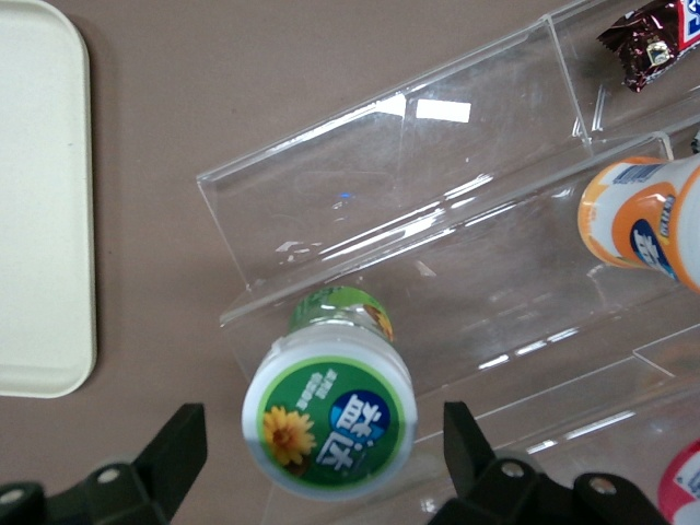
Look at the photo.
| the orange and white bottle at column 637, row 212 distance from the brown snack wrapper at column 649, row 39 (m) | 0.137 |
